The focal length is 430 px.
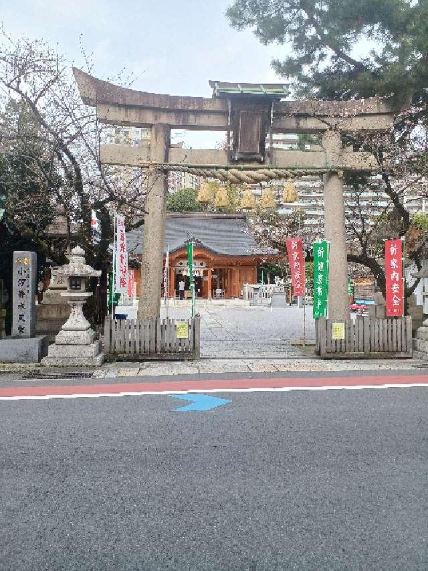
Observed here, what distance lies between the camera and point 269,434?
4.94 meters

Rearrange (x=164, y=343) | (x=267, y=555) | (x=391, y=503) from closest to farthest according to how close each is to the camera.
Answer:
(x=267, y=555) < (x=391, y=503) < (x=164, y=343)

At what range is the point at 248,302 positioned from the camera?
3142 centimetres

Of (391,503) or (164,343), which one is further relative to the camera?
(164,343)

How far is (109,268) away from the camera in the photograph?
12930 millimetres

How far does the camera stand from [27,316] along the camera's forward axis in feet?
31.2

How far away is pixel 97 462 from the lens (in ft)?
13.6

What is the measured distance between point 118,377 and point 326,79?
1031 centimetres

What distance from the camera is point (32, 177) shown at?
38.7ft

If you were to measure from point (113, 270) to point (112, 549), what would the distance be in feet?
25.8

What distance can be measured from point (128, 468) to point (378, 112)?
10456 mm

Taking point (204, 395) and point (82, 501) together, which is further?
point (204, 395)

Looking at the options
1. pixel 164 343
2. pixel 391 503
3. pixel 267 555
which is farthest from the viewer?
pixel 164 343

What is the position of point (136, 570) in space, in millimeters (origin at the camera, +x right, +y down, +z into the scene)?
(-467, 1707, 2598)

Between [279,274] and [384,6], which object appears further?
[279,274]

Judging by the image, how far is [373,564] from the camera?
2660mm

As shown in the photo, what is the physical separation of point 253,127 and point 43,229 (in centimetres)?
622

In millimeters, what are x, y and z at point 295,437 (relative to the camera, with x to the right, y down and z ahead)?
(907, 1695, 4840)

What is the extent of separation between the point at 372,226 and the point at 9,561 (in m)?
13.2

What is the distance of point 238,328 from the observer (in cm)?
1752

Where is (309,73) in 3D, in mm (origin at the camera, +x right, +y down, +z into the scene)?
(2903, -6392, 13109)

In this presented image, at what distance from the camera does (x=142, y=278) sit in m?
10.8

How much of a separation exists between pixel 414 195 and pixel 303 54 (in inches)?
220
